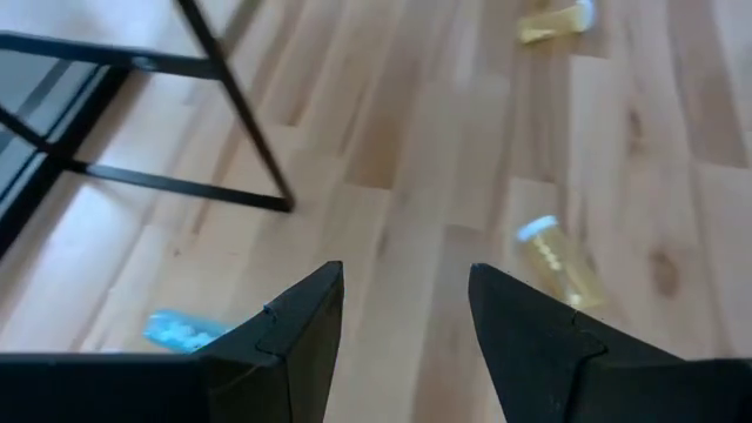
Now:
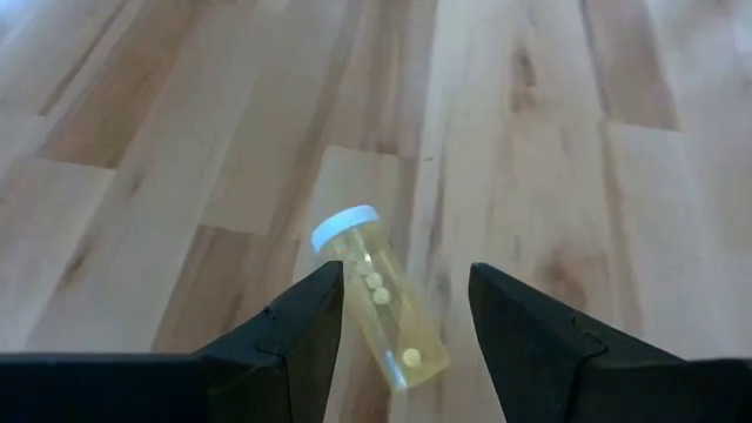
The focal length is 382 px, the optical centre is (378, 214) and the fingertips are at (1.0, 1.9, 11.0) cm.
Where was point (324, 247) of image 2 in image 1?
[528, 239]
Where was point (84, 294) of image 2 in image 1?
[388, 265]
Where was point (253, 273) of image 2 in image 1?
[480, 254]
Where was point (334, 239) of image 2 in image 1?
[533, 235]
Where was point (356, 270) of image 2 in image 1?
[543, 252]
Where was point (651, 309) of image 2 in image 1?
[726, 286]
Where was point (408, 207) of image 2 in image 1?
[564, 216]
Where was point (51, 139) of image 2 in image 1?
[349, 171]
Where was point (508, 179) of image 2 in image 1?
[626, 199]
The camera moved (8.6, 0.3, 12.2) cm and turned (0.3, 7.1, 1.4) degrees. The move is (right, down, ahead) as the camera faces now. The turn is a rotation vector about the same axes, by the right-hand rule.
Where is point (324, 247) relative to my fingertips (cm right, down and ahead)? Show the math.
In image 1: (528, 239)
Lens distortion: small
Without the rotation = (528, 239) rotated by (-0.3, -7.1, -1.4) degrees = (476, 237)
Shift in x = 476 - 324 = 152 px
Pixels from centre = 476 - 378 = 98 px
Depth = (focal length · move right - pixels from centre · move ahead) / shift = (382 · 8.6 - 98 · 12.2) / 152 = (3285.2 - 1195.6) / 152 = 2089.6 / 152 = 13.7 cm
Right of the camera = (x - centre x) · depth / focal length = (324 - 378) · 13.7 / 382 = -1.9 cm
Down from the camera = (y - centre y) · depth / focal length = (247 - 214) · 13.7 / 382 = 1.2 cm
Offset = (right, down, depth) - fingertips = (-1.9, 1.2, 13.7) - (1.0, 1.9, 11.0) = (-2.9, -0.7, 2.7) cm
Would closing now pinch that exact spot? no
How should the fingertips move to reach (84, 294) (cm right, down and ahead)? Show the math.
In image 1: (388, 265)
Lens distortion: small
Without the rotation = (388, 265) rotated by (-0.3, -7.1, -1.4) degrees = (342, 268)
Shift in x = 342 - 84 = 258 px
Pixels from centre = 342 - 378 = -36 px
Depth = (focal length · move right - pixels from centre · move ahead) / shift = (382 · 8.6 - (-36) · 12.2) / 258 = (3285.2 - (-439.2)) / 258 = 3724.4 / 258 = 14.4 cm
Right of the camera ≈ -11.2 cm
Down from the camera ≈ 3.1 cm
Offset = (right, down, depth) - fingertips = (-11.2, 3.1, 14.4) - (1.0, 1.9, 11.0) = (-12.2, 1.2, 3.4) cm
Would closing now pinch that exact spot? no
